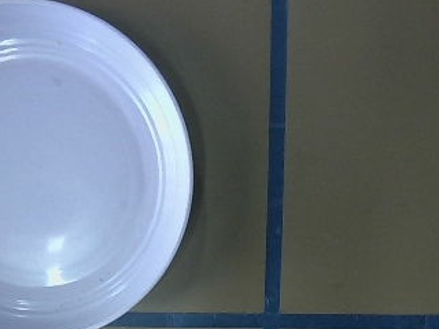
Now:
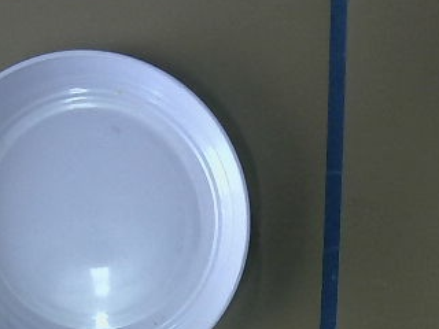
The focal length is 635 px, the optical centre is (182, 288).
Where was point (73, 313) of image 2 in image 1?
[18, 270]
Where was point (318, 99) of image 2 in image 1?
[261, 51]
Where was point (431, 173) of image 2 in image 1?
[372, 126]
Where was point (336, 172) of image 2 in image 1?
[279, 125]
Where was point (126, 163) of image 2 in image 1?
[68, 117]
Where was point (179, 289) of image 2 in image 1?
[124, 245]
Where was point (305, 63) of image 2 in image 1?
[247, 15]
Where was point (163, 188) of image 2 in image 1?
[107, 142]
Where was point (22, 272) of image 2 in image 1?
out of view
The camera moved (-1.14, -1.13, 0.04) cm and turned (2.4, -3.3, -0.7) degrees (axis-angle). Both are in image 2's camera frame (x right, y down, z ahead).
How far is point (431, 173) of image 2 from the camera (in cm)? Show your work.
Same point in image 1: (372, 126)
Lens distortion: small
Corrected for the turn = (372, 126) rotated by (-2.4, 3.3, 0.7) degrees = (412, 154)
Shift in x = 412 − 431 = -19 px
Pixels from centre = 412 − 182 = 230 px
Depth = (focal length × move right − pixels from centre × move ahead) ÷ shift = (635 × (-1.14) − 230 × 0.04) ÷ (-19) = (-723.9 − 9.2) ÷ (-19) = -733.1 ÷ (-19) = 38.6 cm
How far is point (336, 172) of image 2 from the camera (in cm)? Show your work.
Same point in image 1: (279, 125)
Lens distortion: small
Corrected for the turn = (279, 125) rotated by (-2.4, 3.3, 0.7) degrees = (317, 153)
Shift in x = 317 − 336 = -19 px
Pixels from centre = 317 − 182 = 135 px
Depth = (focal length × move right − pixels from centre × move ahead) ÷ shift = (635 × (-1.14) − 135 × 0.04) ÷ (-19) = (-723.9 − 5.4) ÷ (-19) = -729.3 ÷ (-19) = 38.4 cm
